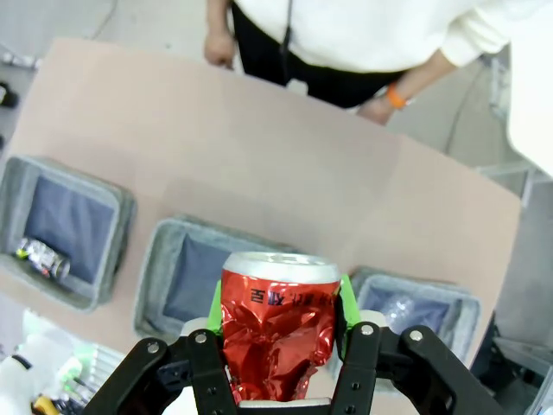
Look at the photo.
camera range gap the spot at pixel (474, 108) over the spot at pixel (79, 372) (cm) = 89.4
